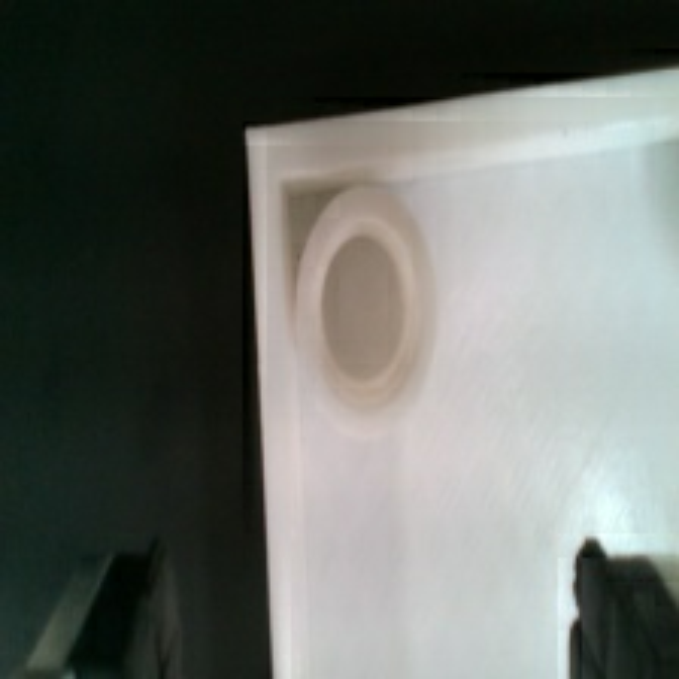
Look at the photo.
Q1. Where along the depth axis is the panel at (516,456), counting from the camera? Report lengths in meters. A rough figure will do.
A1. 0.14

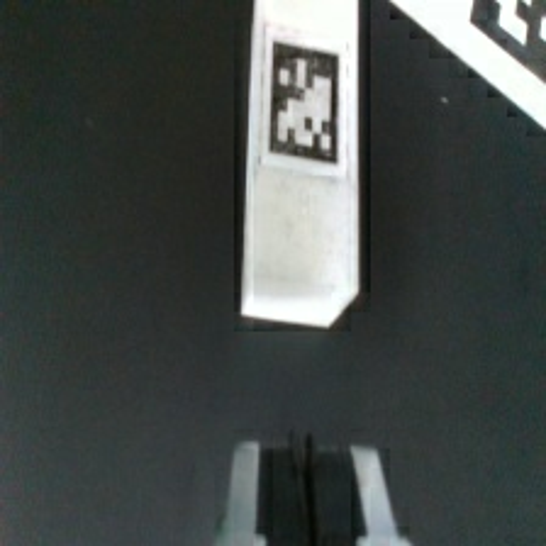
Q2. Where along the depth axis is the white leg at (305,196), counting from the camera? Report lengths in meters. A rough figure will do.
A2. 0.11

